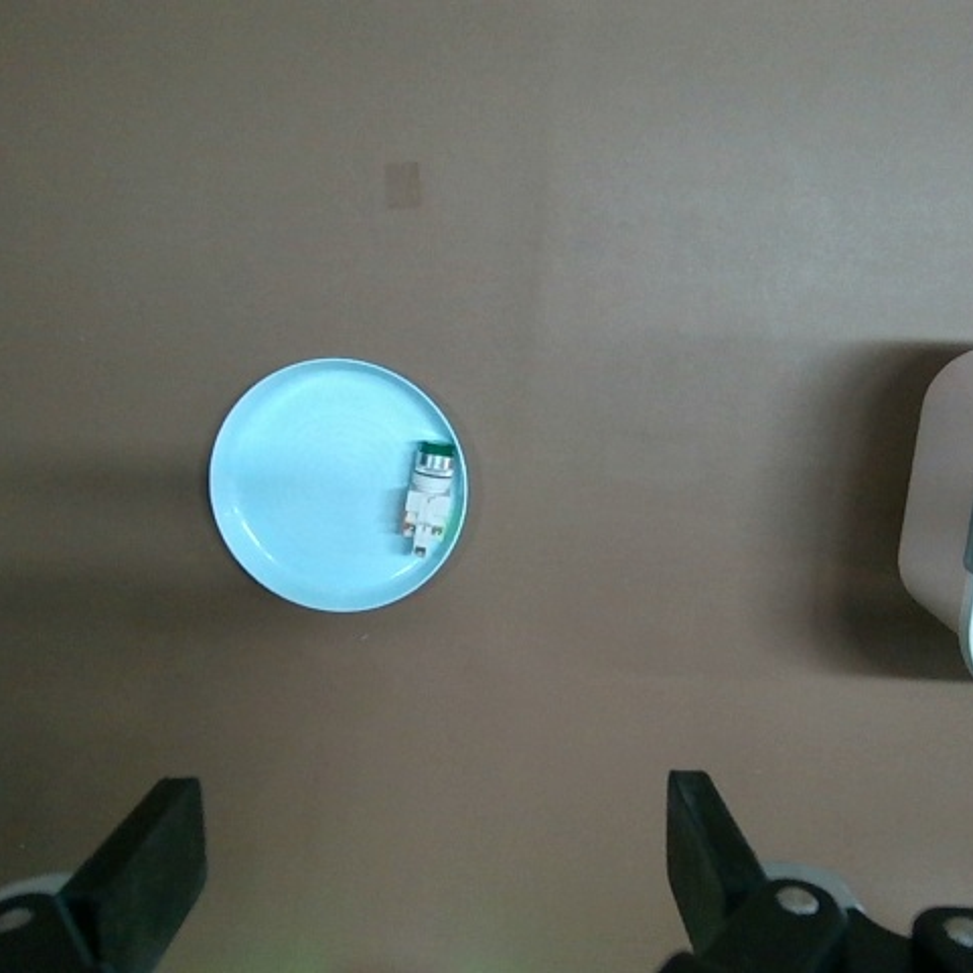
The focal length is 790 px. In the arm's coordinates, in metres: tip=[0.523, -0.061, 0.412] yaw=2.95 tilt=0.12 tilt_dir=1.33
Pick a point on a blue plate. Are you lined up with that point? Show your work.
Blue plate: at (313, 455)
Spot straight below the gripper: (478, 462)
Error right in the picture ≈ -0.120 m
Error up in the picture ≈ 0.008 m
Picture right, in the arm's axes = (cos(yaw), sin(yaw)) = (cos(2.95), sin(2.95)) = (-0.982, 0.190)
Picture up, in the arm's axes = (-sin(yaw), cos(yaw)) = (-0.190, -0.982)
Move = error right × picture right + error up × picture up = -0.120 × (-0.982, 0.190) + 0.008 × (-0.190, -0.982) = (0.116, -0.031) m
New position = tip + move = (0.523, -0.061) + (0.116, -0.031) = (0.639, -0.092) m
Length of the move = √(0.116² + (-0.031)²) = 0.120 m
Lined up (within 0.02 m)? 0.120 ≥ 0.02, so no
